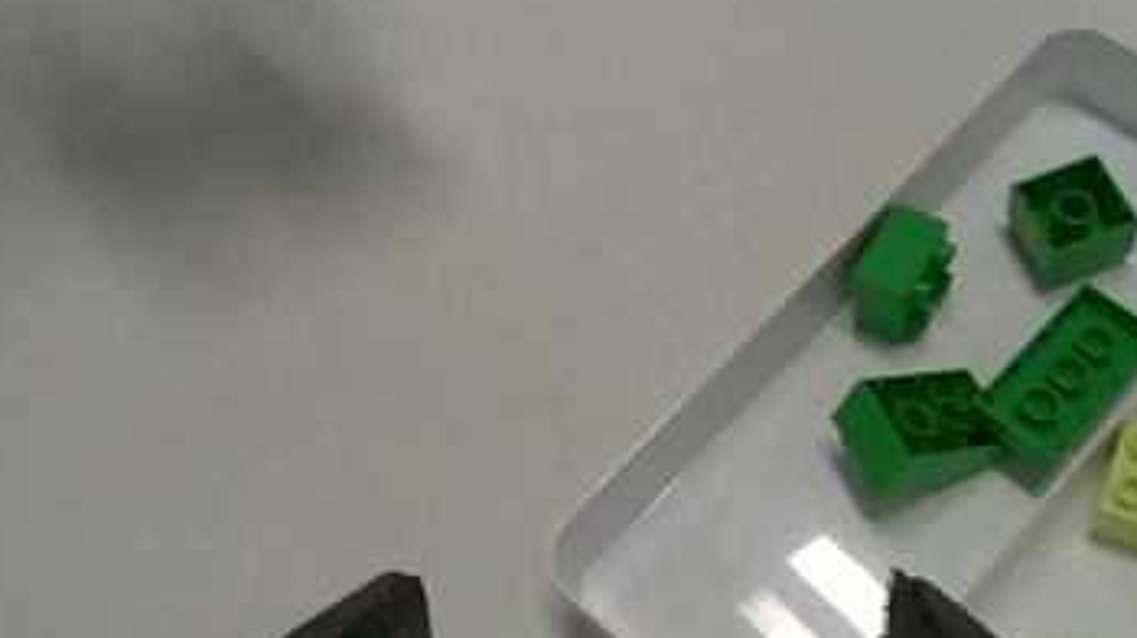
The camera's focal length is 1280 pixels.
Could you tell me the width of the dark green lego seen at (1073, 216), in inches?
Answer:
1.5
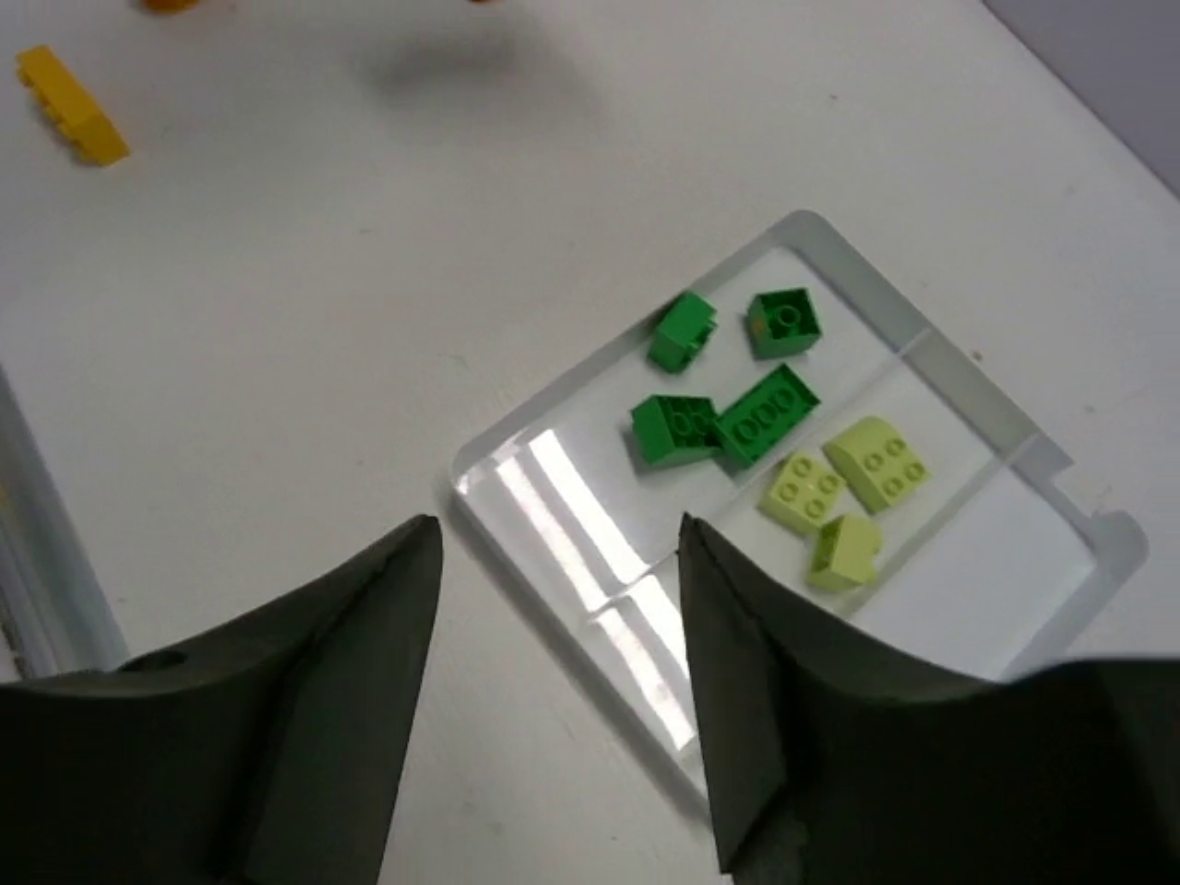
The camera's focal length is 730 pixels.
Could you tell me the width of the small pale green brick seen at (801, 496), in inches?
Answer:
1.2
